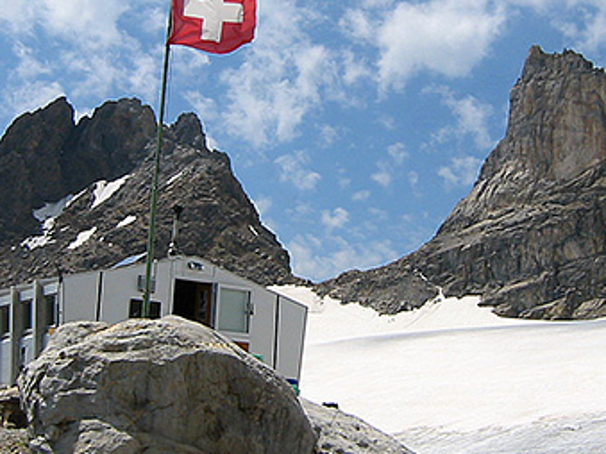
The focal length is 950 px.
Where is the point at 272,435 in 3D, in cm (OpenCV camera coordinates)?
(-34, 236, 1087)

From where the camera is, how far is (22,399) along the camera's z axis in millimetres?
11306

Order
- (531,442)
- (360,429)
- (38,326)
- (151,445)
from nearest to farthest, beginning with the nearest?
(151,445) < (360,429) < (38,326) < (531,442)

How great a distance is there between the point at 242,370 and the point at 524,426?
22.4 meters

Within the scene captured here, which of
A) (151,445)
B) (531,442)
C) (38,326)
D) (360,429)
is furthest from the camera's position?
(531,442)

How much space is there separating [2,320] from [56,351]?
1409 cm

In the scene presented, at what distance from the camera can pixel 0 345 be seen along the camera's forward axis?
24.2 m

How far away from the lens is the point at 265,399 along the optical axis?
1089cm

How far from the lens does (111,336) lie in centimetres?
1098

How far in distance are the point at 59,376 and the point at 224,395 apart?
1791 millimetres

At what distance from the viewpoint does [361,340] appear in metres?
75.2

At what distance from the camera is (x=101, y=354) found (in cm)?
1067

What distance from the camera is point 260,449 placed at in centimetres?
1064

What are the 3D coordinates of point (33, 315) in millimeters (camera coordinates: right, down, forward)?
(-6283, 2068, 22932)

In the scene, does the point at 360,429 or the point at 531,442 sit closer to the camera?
the point at 360,429

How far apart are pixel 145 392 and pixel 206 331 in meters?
1.39

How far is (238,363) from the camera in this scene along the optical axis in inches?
426

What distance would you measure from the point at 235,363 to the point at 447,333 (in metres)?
63.1

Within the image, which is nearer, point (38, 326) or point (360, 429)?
point (360, 429)

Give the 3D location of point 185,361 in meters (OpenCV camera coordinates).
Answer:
(-1.27, 1.46, 10.49)

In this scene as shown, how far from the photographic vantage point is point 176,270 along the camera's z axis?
78.2ft

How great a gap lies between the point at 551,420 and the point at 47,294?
16911 mm
